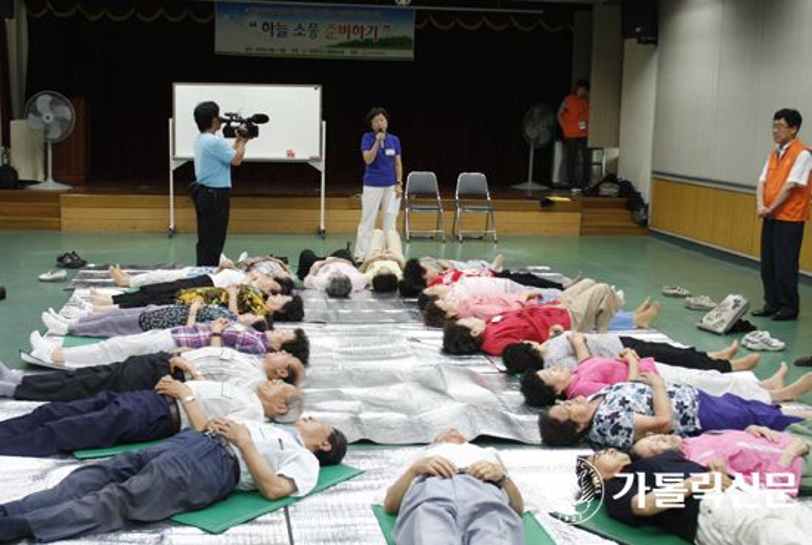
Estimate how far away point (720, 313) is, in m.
5.604
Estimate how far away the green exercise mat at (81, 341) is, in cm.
481.4
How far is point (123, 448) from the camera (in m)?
3.293
